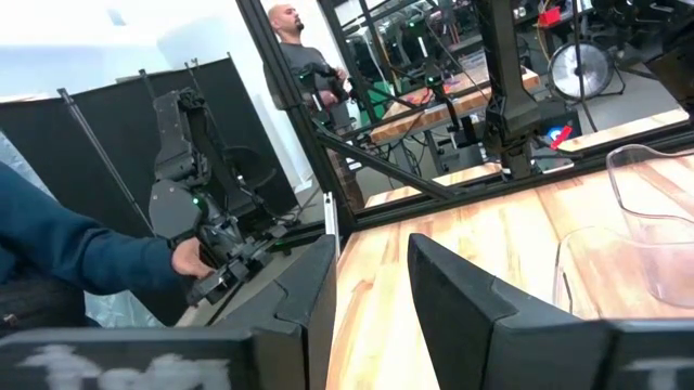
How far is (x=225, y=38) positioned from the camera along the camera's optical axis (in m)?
3.479

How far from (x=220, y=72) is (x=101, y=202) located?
1.698 metres

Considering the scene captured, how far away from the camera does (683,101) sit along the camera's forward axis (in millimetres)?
322

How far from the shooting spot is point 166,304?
2470 mm

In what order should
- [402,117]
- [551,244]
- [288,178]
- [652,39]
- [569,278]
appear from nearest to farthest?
[652,39] → [569,278] → [551,244] → [402,117] → [288,178]

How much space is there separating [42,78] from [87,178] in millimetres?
1137

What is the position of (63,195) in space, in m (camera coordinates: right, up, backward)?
(-1.649, -0.019, -2.036)

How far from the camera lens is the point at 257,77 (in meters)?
3.580

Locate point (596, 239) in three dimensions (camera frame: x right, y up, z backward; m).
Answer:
(0.326, -0.062, -0.450)

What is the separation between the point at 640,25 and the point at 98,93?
2976mm

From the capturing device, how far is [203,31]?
3462 millimetres

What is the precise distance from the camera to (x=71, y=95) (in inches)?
89.88

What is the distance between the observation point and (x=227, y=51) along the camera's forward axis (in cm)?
351.6

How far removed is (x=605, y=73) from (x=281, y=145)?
3216 mm

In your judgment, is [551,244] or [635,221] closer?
[635,221]

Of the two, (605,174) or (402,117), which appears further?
(402,117)

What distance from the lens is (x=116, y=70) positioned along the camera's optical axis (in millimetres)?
3143

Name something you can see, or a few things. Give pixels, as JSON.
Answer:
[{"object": "person", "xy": [288, 43]}]
